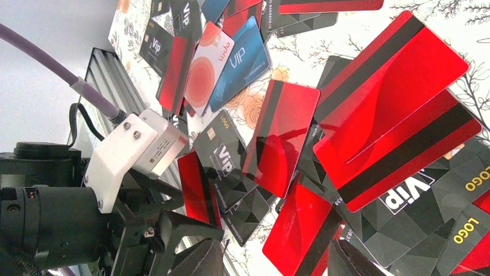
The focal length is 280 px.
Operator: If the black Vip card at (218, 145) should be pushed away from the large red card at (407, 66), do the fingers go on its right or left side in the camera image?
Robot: Right.
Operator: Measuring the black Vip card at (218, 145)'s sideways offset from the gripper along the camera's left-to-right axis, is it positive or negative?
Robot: Negative.
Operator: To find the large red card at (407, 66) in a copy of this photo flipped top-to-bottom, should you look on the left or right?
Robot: Right.
